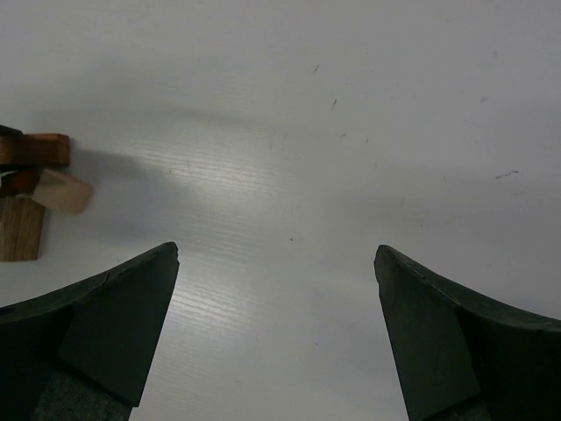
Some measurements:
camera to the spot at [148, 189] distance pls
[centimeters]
31.8 cm
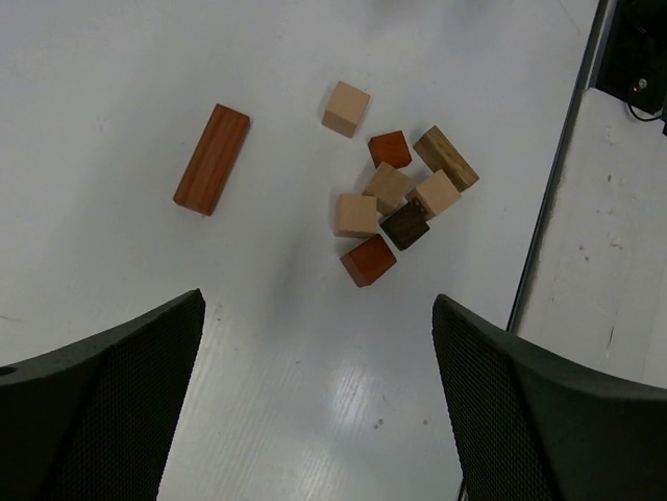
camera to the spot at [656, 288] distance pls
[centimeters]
39.5 cm
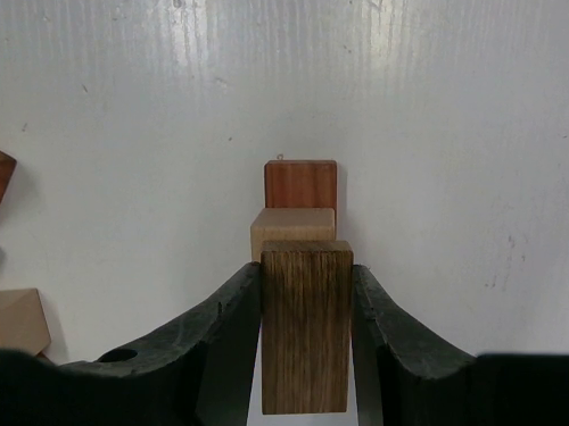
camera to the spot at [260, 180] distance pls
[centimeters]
19.9 cm
